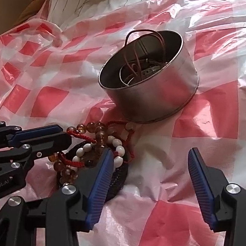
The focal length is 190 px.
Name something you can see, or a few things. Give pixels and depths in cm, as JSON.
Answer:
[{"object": "tin", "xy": [159, 97], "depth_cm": 16.8}]

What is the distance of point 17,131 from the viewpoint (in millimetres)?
173

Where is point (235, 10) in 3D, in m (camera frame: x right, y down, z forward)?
(0.169, -0.173, 0.218)

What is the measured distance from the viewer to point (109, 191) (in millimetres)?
155

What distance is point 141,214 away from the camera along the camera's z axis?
13.4cm

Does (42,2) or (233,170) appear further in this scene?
(42,2)

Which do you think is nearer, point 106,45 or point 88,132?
point 88,132

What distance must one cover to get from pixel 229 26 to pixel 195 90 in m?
0.116

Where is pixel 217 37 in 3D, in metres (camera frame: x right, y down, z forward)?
(0.116, -0.107, 0.202)

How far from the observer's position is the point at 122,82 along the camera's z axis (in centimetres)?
22.2

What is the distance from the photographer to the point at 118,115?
21.4 centimetres

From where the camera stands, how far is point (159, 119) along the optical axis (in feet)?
0.599

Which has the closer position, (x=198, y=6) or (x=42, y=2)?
(x=198, y=6)

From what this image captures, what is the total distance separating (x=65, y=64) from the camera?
12.17 inches

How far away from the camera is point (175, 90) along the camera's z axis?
0.167m

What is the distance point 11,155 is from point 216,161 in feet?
0.508

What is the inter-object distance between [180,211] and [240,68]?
0.141 m

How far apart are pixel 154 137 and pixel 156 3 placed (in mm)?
318
